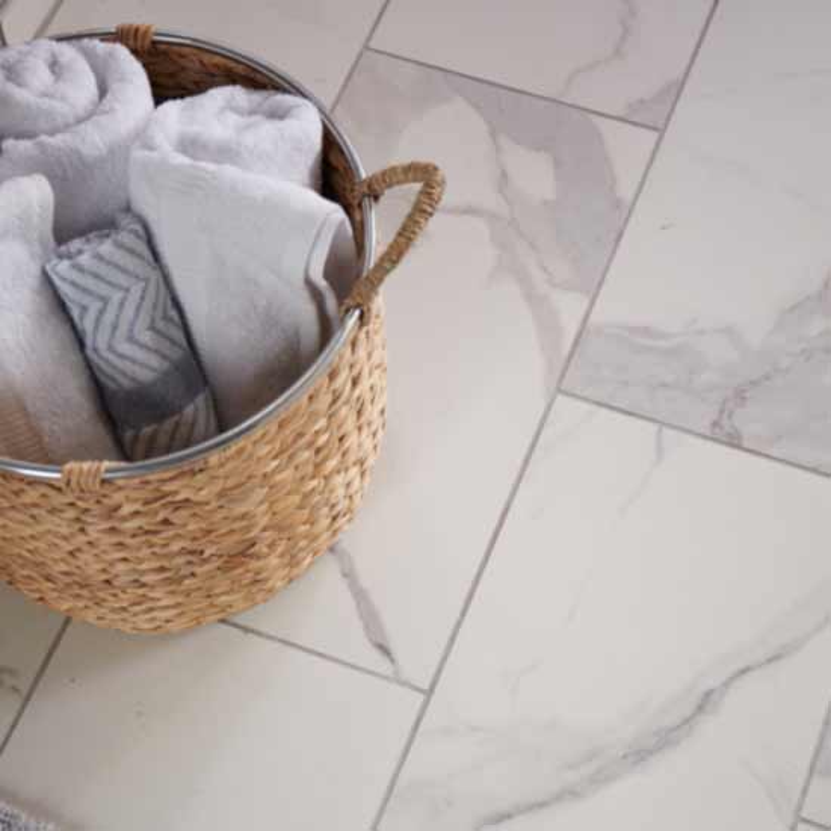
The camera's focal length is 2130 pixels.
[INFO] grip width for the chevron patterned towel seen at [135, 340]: 0.08 metres.
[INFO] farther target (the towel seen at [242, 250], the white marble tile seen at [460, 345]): The white marble tile.
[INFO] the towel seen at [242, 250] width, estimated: 0.14 metres.
